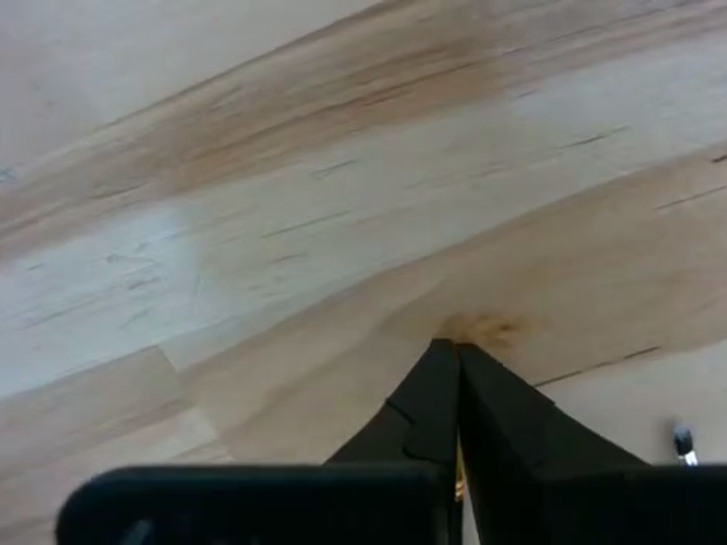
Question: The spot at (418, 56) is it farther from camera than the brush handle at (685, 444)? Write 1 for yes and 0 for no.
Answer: 0

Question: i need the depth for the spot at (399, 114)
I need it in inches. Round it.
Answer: 3 inches

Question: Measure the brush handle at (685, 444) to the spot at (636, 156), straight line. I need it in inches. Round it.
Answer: 3 inches

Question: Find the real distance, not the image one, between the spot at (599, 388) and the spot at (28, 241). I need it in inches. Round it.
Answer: 5 inches

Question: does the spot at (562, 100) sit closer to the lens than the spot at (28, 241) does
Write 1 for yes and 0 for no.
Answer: 1

